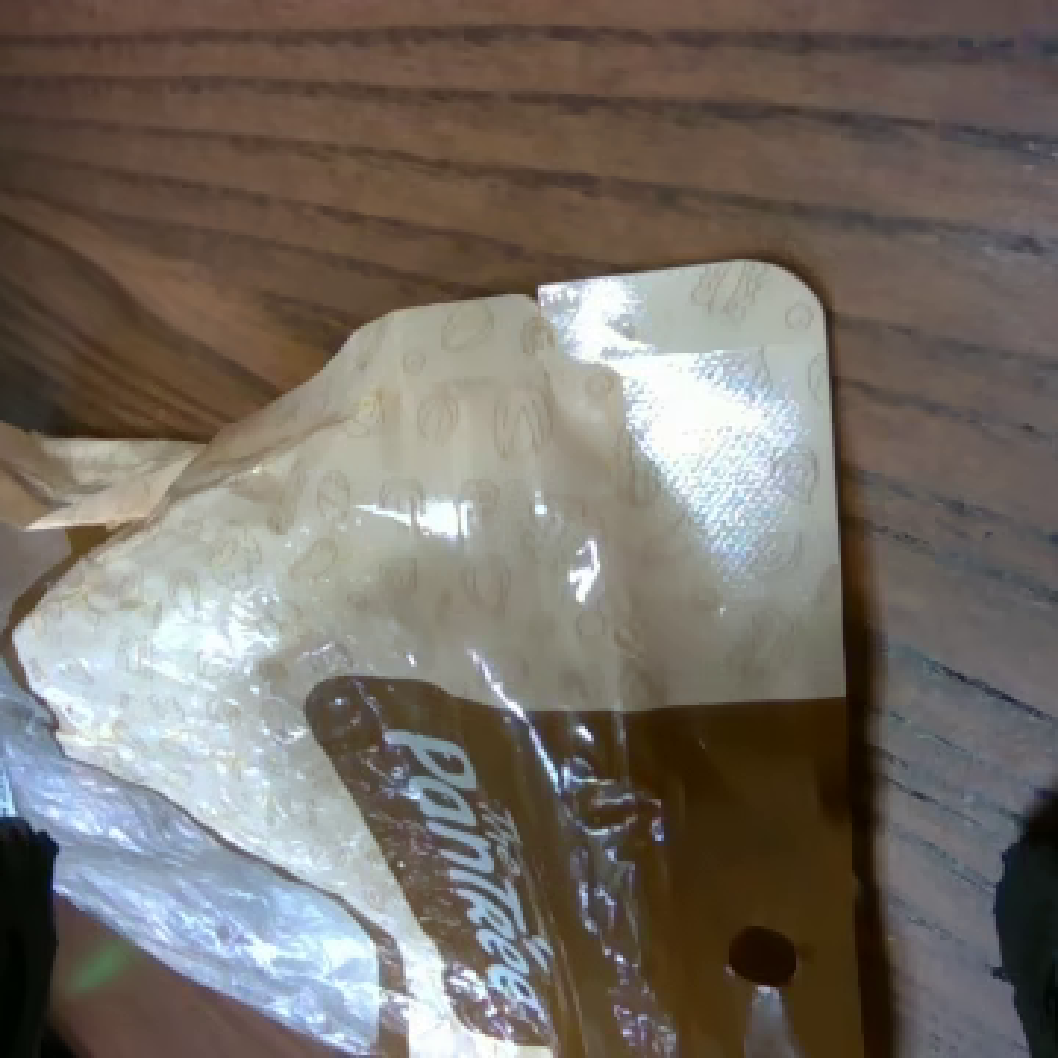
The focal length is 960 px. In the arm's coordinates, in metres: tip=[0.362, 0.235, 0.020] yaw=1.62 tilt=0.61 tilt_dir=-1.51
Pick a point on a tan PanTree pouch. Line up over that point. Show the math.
Tan PanTree pouch: pixel (436, 633)
Going straight down, the gripper lands at: (639, 779)
Error right in the image ≈ -0.024 m
Error up in the image ≈ 0.013 m
Image right, in the arm's axes = (cos(yaw), sin(yaw)) = (cos(1.62), sin(1.62)) = (-0.049, 0.999)
Image up, in the arm's axes = (-sin(yaw), cos(yaw)) = (-0.999, -0.049)
Move = error right × image right + error up × image up = -0.024 × (-0.049, 0.999) + 0.013 × (-0.999, -0.049) = (-0.012, -0.025) m
New position = tip + move = (0.362, 0.235) + (-0.012, -0.025) = (0.350, 0.210) m
Distance to move = √((-0.012)² + (-0.025)²) = 0.028 m
Lined up before the move (within 0.02 m)? 0.028 ≥ 0.02, so no
